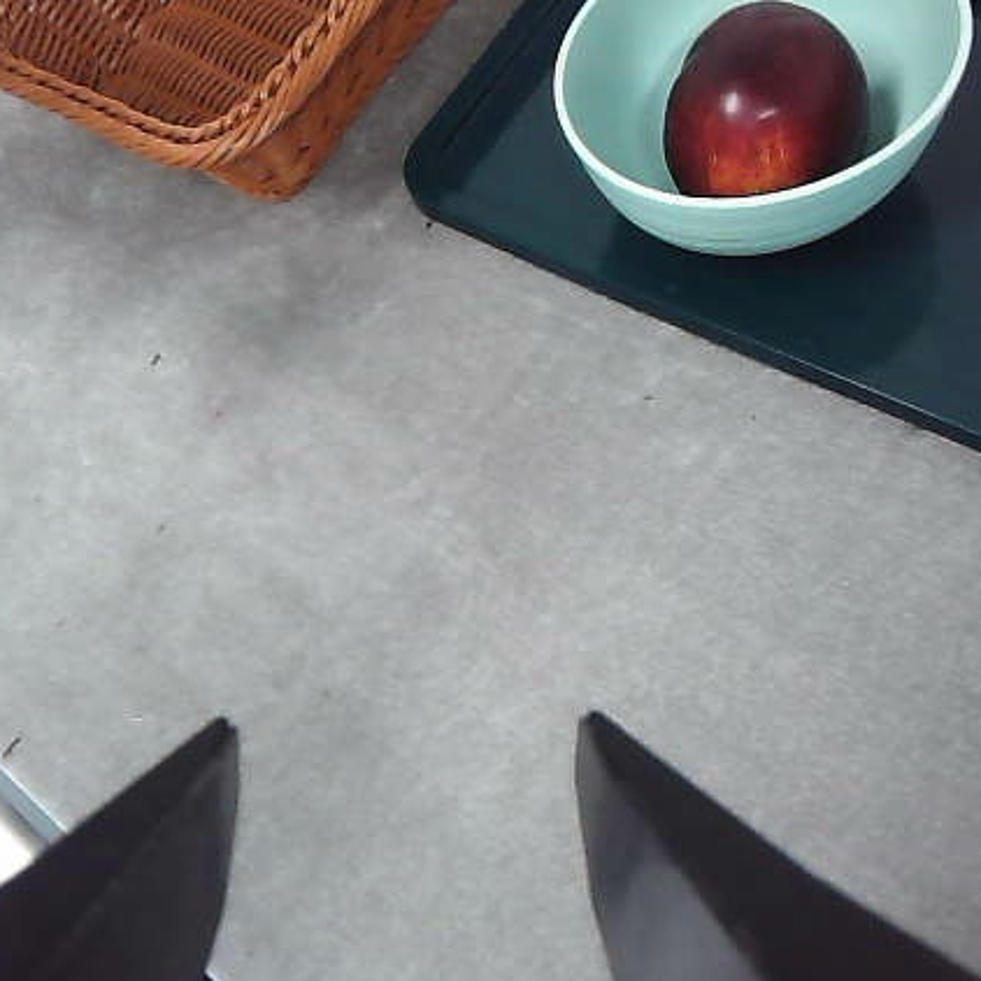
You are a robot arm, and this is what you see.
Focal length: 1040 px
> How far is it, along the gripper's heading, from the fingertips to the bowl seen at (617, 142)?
Approx. 27.3 centimeters.
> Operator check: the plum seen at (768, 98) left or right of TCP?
Right.
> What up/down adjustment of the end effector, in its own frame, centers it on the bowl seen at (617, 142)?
Up 5.6 centimeters.
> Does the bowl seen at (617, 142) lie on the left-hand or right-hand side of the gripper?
Right.
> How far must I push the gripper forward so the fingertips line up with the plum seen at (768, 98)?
Approx. 23.2 centimeters.
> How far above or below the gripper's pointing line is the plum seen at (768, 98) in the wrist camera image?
Up 7.0 centimeters.
